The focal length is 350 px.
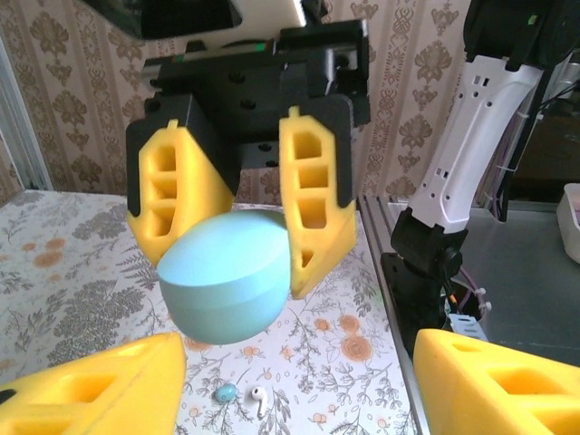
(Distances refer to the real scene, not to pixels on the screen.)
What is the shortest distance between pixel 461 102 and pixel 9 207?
795mm

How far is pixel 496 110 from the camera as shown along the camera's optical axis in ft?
1.187

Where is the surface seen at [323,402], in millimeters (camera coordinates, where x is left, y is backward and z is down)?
(-34, -393, 207)

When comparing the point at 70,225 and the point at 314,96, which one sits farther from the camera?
the point at 70,225

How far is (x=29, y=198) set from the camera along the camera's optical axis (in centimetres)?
71.1

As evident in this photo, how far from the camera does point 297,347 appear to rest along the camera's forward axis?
45.3 centimetres

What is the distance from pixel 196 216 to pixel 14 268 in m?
0.566

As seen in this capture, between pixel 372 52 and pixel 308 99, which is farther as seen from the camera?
pixel 372 52

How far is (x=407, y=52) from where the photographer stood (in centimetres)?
64.2

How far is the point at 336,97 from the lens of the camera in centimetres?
12.1

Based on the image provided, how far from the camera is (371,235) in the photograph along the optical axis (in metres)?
0.675

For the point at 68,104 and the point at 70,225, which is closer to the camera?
the point at 70,225

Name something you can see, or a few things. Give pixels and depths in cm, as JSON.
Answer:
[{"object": "case", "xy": [231, 276], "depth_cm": 9.7}, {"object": "teal earbud", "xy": [227, 391], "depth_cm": 38.4}, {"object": "white earbud", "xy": [259, 400], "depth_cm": 39.0}]

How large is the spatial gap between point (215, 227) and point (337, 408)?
0.345 m

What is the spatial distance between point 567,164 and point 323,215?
1303 millimetres

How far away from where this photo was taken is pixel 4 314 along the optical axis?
467 millimetres

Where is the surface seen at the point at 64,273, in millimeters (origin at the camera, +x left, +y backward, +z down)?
(351, -538, 85)

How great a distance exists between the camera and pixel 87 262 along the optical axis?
1.839 feet
